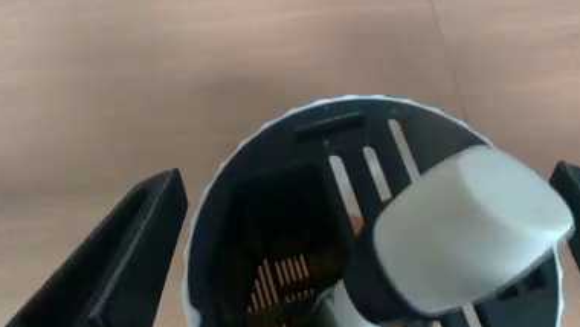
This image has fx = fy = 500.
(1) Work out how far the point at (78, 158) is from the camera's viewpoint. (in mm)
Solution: 406 mm
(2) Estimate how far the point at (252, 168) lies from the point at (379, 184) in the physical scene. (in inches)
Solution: 2.0 in
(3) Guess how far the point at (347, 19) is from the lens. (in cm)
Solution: 47.3 cm
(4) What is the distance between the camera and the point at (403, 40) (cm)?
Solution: 46.6 cm
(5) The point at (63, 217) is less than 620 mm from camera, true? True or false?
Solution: true
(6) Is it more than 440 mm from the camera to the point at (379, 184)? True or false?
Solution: false
